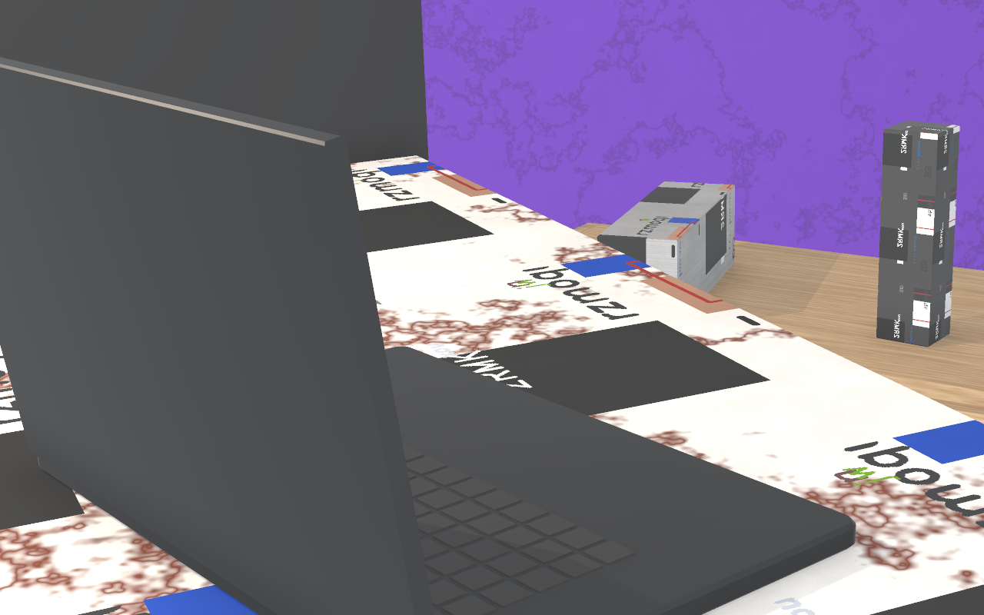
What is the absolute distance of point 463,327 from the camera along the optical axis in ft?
3.46

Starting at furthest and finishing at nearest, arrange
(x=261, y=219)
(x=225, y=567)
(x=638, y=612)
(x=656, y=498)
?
(x=656, y=498), (x=225, y=567), (x=638, y=612), (x=261, y=219)

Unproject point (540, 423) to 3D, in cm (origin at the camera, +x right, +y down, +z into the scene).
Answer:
(2.5, 6.0, 85.6)

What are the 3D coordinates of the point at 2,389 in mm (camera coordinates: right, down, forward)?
(-289, 48, 973)

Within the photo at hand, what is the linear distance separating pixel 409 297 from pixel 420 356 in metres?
0.16

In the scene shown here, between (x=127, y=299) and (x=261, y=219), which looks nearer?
(x=261, y=219)

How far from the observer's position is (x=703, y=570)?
0.69 m

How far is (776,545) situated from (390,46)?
3.062 ft

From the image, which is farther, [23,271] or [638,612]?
[23,271]

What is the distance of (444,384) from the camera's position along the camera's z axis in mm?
918

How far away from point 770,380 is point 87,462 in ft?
1.27

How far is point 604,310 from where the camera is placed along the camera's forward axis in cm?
108.2

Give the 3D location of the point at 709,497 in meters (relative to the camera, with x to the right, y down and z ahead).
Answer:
(0.100, 0.087, 0.757)

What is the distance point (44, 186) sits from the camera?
70.5 cm

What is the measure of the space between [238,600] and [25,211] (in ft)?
0.65

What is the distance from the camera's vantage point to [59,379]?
2.550 ft

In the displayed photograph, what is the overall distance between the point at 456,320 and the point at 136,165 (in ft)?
1.53

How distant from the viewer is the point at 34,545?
761mm

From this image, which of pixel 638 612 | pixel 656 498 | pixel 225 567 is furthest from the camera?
pixel 656 498

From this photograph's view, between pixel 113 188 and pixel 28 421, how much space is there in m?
0.23

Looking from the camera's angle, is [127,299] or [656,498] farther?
[656,498]

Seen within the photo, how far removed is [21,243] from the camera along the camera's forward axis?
0.75 metres

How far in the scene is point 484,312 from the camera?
3.564 feet
